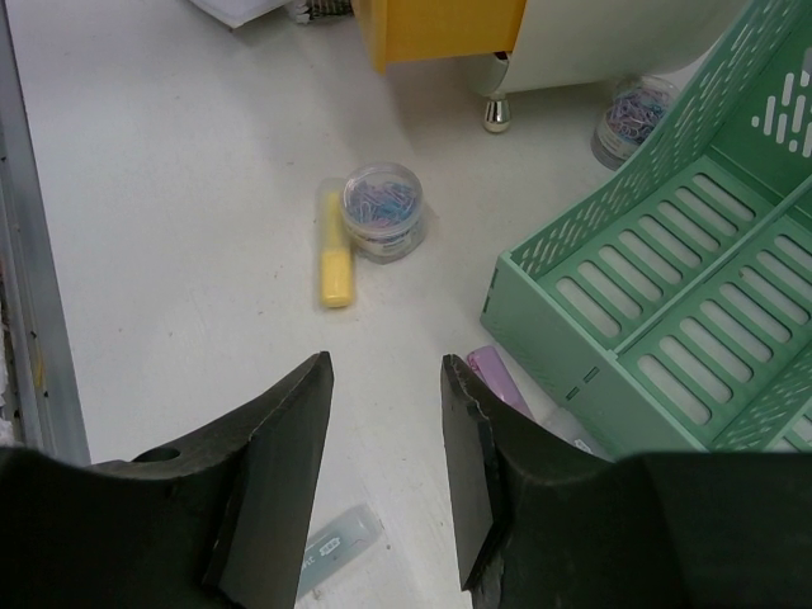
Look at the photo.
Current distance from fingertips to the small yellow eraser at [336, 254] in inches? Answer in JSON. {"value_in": 9.2}
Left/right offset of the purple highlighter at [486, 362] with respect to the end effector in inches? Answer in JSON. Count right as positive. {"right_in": 2.3}
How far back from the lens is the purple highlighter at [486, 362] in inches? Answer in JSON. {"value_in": 13.1}
